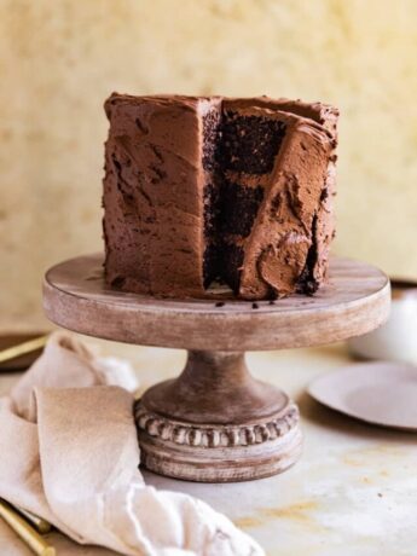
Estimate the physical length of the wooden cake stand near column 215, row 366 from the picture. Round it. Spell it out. twenty-eight centimetres
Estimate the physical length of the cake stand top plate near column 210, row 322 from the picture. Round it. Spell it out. twenty-seven centimetres
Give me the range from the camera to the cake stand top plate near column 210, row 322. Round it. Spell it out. one hundred two centimetres
